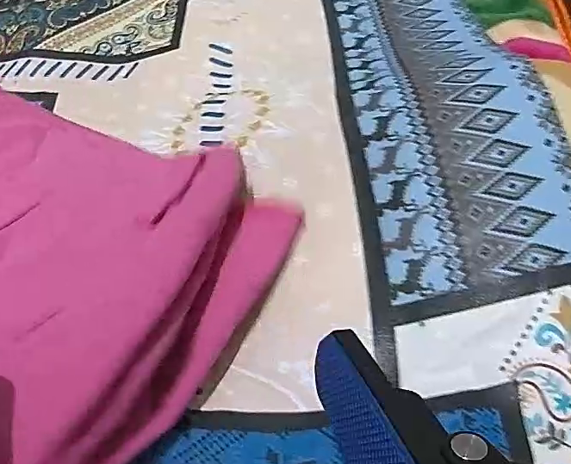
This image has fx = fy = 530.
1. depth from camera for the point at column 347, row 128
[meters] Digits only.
0.218
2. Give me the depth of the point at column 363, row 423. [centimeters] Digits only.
9.5
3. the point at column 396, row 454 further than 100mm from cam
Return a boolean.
false
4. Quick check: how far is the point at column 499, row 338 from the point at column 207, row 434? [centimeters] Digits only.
9.5
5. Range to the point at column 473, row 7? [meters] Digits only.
0.286
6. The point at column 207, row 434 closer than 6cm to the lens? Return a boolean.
false
